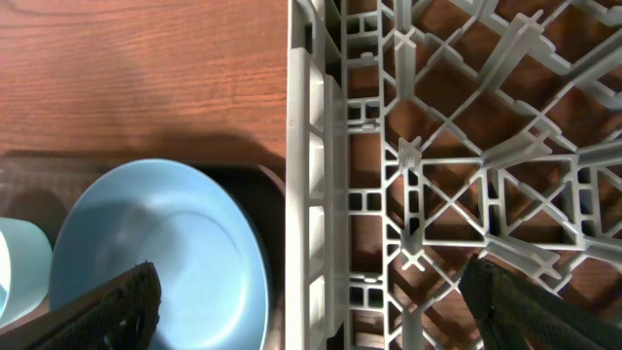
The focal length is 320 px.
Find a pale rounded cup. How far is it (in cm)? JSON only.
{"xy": [24, 243], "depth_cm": 29.9}
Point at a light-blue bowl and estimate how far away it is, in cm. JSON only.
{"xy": [154, 214], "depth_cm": 28.3}
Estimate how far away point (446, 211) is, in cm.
21.4
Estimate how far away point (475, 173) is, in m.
0.20
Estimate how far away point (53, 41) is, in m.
0.36
